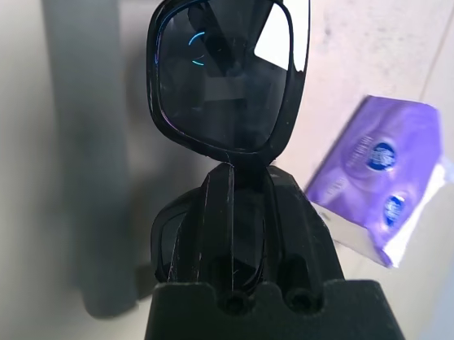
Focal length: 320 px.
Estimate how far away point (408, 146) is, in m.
0.247
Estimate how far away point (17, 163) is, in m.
0.125
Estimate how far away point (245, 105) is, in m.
0.112
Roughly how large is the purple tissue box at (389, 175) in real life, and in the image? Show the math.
Physical size ≈ 13.9 cm
Endpoints: (345, 245), (434, 108)
Size in pixels = √((434 − 345)² + (245 − 108)²) = 163 px
